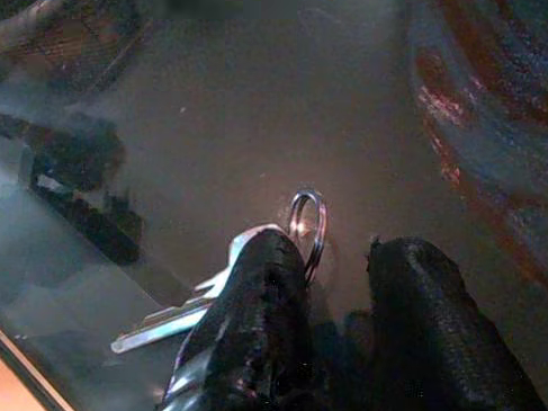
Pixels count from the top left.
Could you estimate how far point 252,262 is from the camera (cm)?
7.9 cm
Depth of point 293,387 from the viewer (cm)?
6.7 cm
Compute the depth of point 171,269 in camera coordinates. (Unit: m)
0.134 m
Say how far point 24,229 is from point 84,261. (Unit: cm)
2.7 cm
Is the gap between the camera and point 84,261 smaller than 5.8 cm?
No
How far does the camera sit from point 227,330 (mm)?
65 mm
